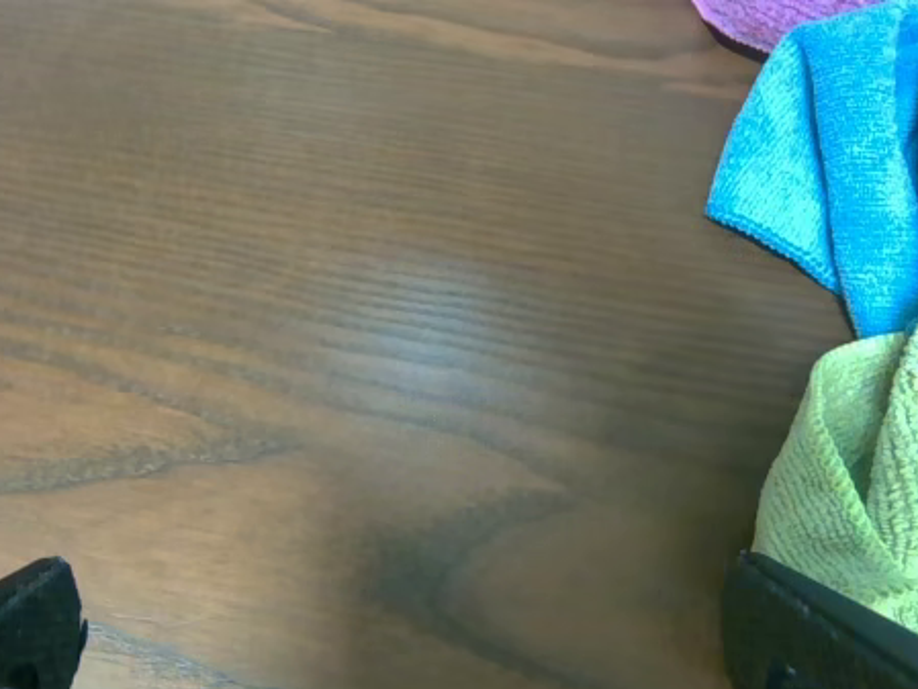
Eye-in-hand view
Question: The blue cloth at pixel <884, 174> right of the gripper? Answer yes or no.
Answer: Yes

Question: Under 20 cm from my fingertips to the purple cloth at pixel <749, 31>? Answer yes or no.
Answer: No

Question: Report the blue cloth at pixel <884, 174>'s offset above or below the gripper's aim line in the end effector's frame. Reply in plain English.
Answer: It's 4.1 cm up.

Question: how far forward along the gripper's axis is the blue cloth at pixel <884, 174> relative to the finger tips
Reply in plain English.
Answer: Close to 13.2 cm.

